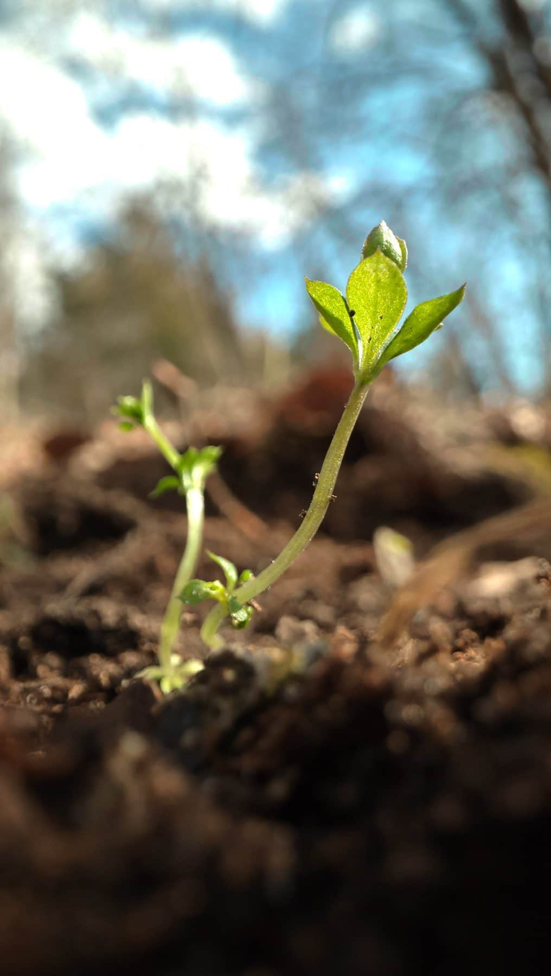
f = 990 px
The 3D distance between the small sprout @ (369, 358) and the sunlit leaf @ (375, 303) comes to 0.3 in.
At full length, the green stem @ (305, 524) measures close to 1.4 in.
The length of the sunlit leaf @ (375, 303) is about 0.5 in.
